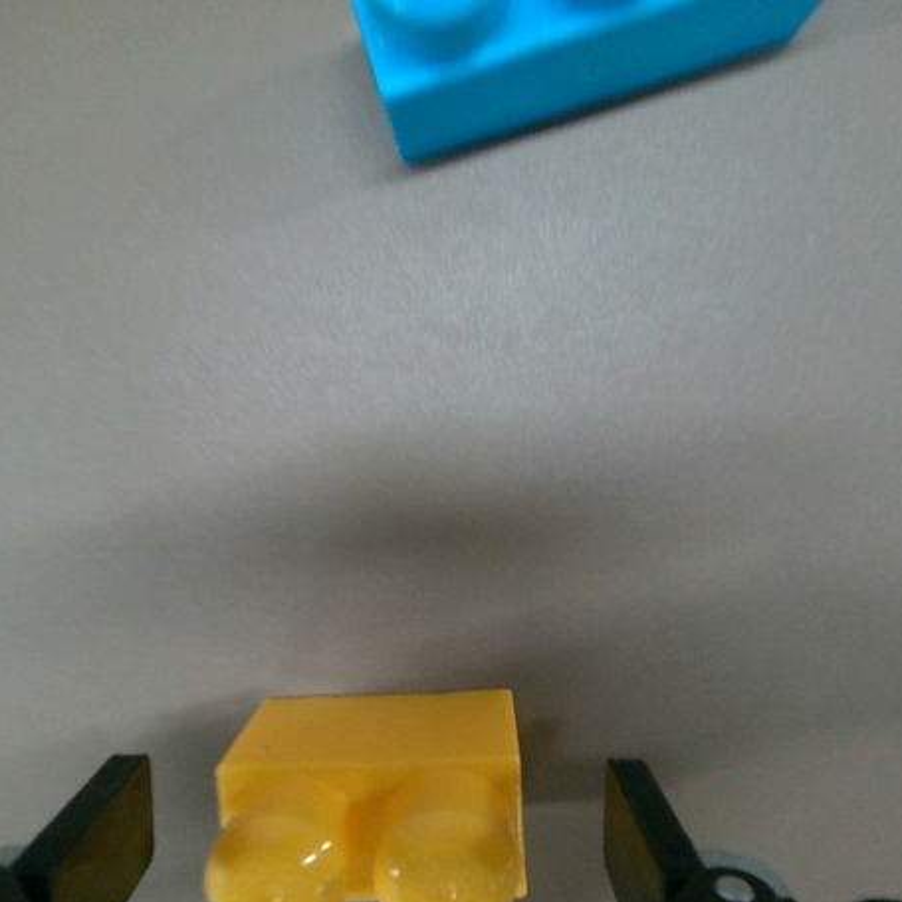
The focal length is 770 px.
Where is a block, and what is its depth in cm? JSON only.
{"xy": [381, 797], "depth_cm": 15.3}
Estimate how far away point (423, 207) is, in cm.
17.7
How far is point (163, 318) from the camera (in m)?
0.182
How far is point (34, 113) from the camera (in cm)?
17.8
